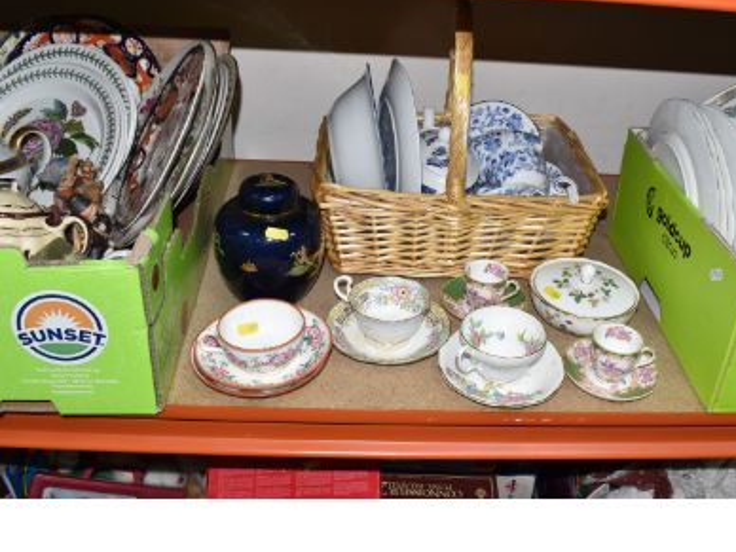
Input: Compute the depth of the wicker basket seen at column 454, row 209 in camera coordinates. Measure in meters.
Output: 1.551 m
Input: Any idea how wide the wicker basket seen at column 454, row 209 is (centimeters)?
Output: 34.6 cm
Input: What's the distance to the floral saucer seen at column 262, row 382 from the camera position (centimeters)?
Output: 147.4 cm
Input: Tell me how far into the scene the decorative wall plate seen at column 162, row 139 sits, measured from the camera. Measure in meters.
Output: 1.560 m
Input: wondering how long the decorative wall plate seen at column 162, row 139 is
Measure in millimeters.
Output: 263 mm
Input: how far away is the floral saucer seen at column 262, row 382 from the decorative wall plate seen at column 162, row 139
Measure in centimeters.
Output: 31.8 cm
